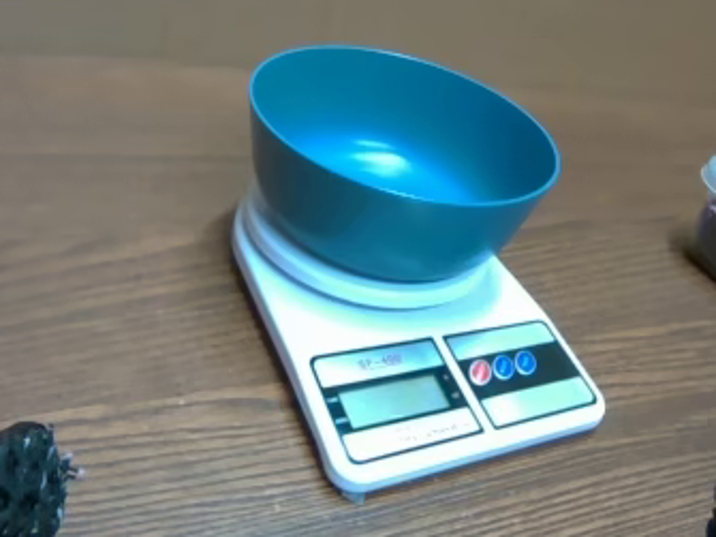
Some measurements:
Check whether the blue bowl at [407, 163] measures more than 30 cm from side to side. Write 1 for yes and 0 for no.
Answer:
0
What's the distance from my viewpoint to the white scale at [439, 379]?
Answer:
approx. 32.9 cm
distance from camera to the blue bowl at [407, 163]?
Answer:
approx. 44.7 cm
